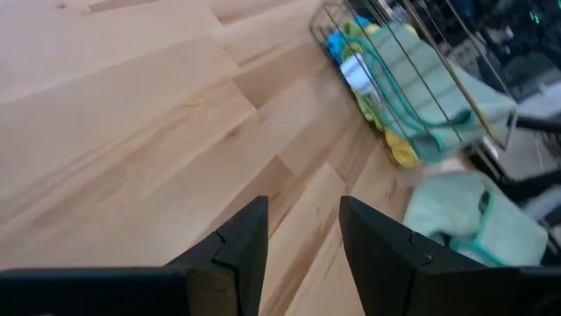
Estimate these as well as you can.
**Question:** What is the distance between the camera and the spot at pixel (259,199), in centimetres? Round it.
**Answer:** 10 centimeters

**Question:** From the camera's point of view, how much farther is the spot at pixel (391,34) than the spot at pixel (270,161), in centimetres? Round it.
**Answer:** 9 centimeters

**Question:** Is the spot at pixel (363,92) nearer than 20 centimeters to the camera or not?
**Answer:** no

**Question:** what is distance between the spot at pixel (259,199) and the spot at pixel (453,144)
(Unit: centimetres) Round it.
**Answer:** 32 centimeters

**Question:** What's the camera depth reading for the spot at pixel (333,192), in centimetres? Round it.
**Answer:** 29 centimeters

**Question:** How far back from the lens is the spot at pixel (453,144), in centimetres? Round it.
**Answer:** 34 centimeters

